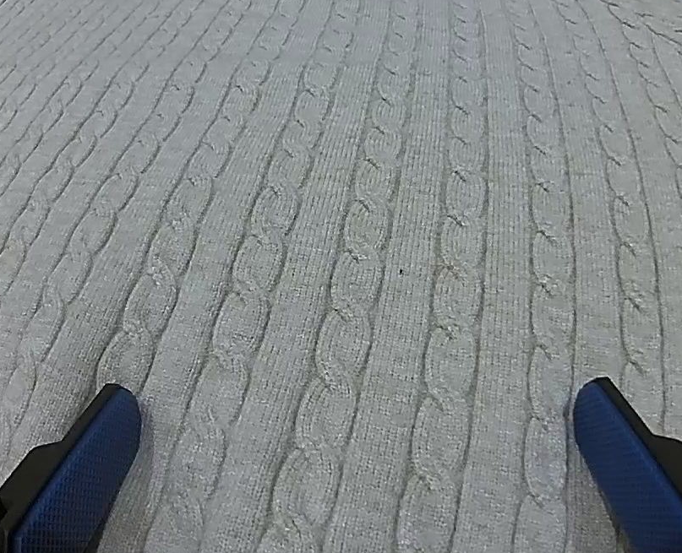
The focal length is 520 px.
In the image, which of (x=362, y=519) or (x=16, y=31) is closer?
(x=362, y=519)

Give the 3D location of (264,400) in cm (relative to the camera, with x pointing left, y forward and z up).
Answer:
(1.8, 11.8, -2.9)

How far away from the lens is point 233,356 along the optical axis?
125 mm

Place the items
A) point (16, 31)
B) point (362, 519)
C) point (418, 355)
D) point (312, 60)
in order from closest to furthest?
point (362, 519), point (418, 355), point (312, 60), point (16, 31)

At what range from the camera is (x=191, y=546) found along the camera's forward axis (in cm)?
9.9

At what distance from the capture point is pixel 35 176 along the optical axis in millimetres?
165

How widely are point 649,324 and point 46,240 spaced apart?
0.18 m

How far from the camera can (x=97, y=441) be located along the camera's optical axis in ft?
0.31

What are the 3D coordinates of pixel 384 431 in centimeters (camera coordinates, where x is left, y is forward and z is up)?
(-1.0, 11.4, -3.5)

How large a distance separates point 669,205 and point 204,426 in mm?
158

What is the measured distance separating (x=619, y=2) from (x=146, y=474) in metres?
0.31

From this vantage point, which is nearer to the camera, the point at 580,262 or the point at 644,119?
the point at 580,262

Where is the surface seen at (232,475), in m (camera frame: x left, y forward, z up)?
(0.024, 0.108, -0.045)

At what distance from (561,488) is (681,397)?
0.04 meters

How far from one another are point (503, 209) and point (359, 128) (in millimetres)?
58

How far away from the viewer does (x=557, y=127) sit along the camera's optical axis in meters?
0.17

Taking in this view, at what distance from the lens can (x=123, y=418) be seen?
0.11 meters

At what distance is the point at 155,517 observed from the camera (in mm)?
102

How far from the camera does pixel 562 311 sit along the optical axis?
130 mm

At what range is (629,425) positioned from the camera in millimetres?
90

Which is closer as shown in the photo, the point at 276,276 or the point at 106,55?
the point at 276,276

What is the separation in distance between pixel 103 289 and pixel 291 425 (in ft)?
0.22

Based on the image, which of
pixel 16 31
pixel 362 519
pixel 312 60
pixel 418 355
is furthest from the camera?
pixel 16 31
